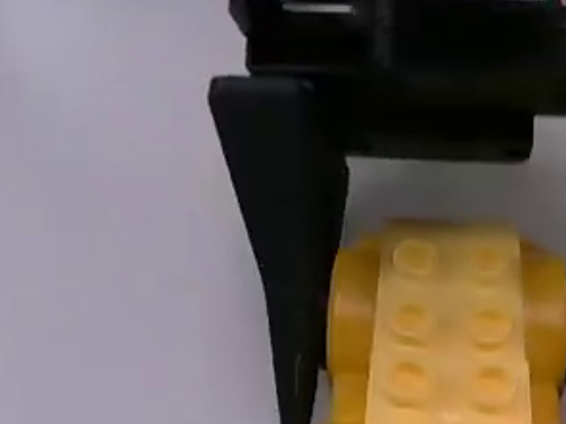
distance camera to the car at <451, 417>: 5.6in
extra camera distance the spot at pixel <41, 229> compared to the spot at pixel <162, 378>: 1.4in
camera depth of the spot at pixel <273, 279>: 6.3in
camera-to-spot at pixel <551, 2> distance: 5.7in
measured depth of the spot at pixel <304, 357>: 6.5in
